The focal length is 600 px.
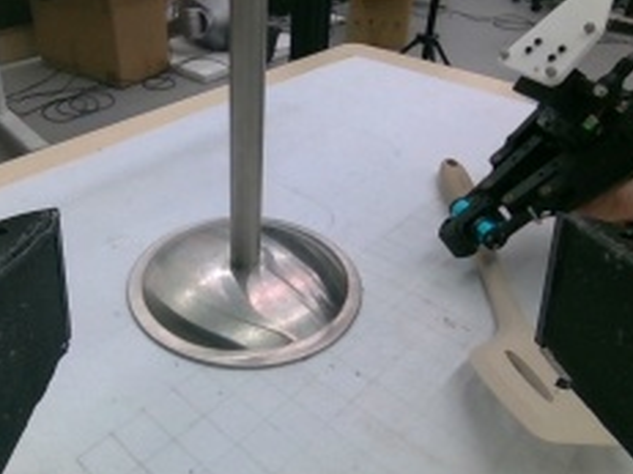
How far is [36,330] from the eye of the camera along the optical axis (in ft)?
0.268

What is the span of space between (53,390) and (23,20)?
2485mm

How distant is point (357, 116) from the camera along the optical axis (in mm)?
620

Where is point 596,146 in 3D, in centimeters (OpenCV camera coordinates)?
(16.2, -5.3, 36.8)

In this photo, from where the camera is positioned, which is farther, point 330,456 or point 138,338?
point 138,338

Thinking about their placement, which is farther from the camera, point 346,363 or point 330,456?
point 346,363

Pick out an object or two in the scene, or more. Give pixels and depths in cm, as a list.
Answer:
- spatula (519, 365): 31.9 cm

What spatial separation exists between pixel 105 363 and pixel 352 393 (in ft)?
0.444

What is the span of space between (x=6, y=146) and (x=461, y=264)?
5.835 feet

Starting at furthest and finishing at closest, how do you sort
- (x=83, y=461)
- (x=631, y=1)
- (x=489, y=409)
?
(x=631, y=1) > (x=489, y=409) > (x=83, y=461)

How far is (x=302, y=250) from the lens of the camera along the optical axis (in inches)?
16.18

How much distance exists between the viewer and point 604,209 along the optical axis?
0.388m

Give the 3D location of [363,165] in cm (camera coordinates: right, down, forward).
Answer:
(3.9, -6.3, 53.0)

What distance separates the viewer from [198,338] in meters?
0.339

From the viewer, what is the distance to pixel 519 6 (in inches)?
142.81

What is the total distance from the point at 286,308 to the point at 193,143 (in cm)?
24.3

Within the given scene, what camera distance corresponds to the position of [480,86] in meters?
0.717

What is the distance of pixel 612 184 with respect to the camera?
376 millimetres
